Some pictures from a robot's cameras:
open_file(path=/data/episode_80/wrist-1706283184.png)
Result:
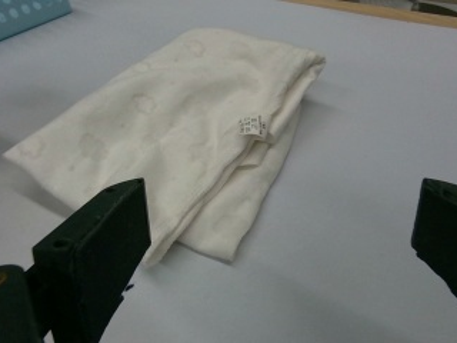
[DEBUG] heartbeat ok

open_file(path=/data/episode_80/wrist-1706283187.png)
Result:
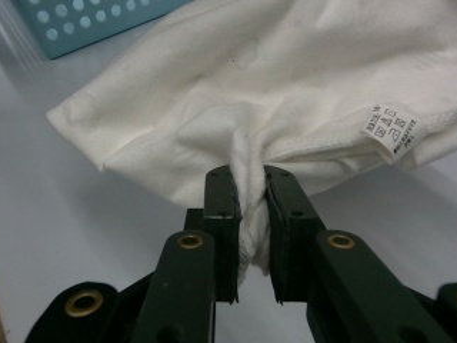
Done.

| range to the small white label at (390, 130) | 10.3 centimetres |
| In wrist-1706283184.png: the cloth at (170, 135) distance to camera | 21.7 centimetres |
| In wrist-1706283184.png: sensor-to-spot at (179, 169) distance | 20.5 centimetres |
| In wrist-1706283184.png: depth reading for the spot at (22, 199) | 20.3 centimetres |
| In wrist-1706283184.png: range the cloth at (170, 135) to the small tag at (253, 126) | 5.8 centimetres |
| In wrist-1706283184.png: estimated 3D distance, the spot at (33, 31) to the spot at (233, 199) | 37.1 centimetres |
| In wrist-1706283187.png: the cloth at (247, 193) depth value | 9.5 centimetres |
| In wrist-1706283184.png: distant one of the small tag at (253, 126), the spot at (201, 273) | the small tag at (253, 126) |
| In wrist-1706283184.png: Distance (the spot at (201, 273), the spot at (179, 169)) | 7.5 centimetres |
